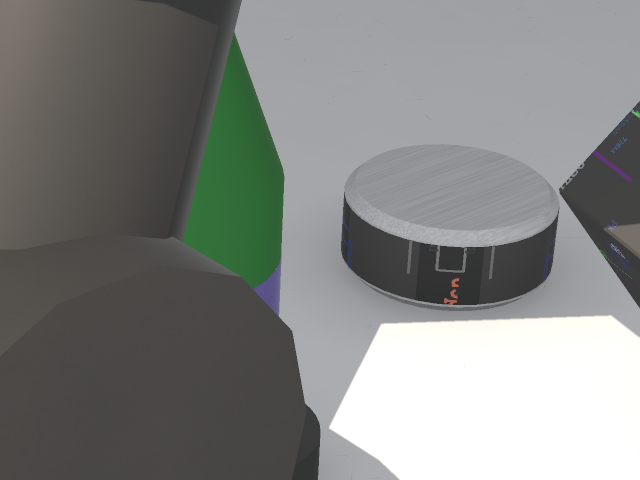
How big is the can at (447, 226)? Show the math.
Actual size ≈ 8.3 cm
Opposite edges: (343, 219), (555, 235)
Size in the image = √((555 - 343)² + (235 - 219)²) = 213 px
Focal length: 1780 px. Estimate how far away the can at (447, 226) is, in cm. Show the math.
Depth = focal length × actual size / size in the image = 1780 × 8.3 / 213 = 69.4 cm
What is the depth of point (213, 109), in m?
0.301
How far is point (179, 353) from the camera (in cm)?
28.4
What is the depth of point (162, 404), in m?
0.286
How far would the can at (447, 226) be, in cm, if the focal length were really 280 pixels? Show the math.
Depth = focal length × actual size / size in the image = 280 × 8.3 / 213 = 10.9 cm
